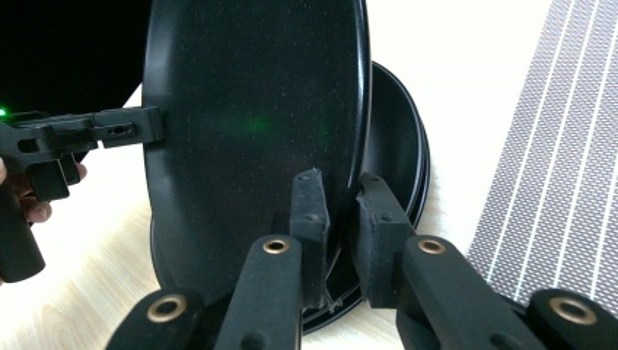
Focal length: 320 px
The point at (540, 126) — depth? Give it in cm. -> 18.6 cm
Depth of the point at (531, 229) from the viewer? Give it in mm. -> 163 mm
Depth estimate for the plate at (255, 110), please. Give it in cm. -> 17.6 cm
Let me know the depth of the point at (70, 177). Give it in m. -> 0.227 m
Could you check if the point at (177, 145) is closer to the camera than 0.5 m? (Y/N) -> Y
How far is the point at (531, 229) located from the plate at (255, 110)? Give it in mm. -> 159 mm
